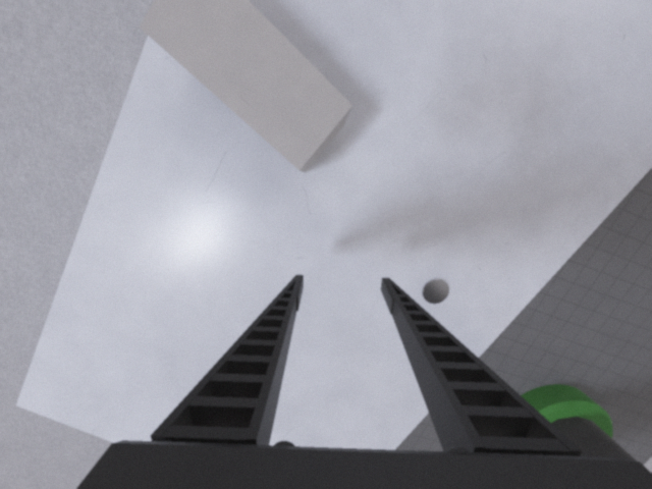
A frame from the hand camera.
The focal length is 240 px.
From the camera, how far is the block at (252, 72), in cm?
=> The camera is 11.5 centimetres from the block at (252, 72).
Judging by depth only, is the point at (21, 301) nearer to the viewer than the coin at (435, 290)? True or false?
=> False.
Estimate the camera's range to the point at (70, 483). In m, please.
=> I'd estimate 1.456 metres.
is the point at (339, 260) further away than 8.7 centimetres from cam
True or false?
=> True.
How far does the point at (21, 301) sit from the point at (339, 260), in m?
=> approx 1.742 metres
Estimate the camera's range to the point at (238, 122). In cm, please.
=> The camera is 16.3 centimetres from the point at (238, 122).
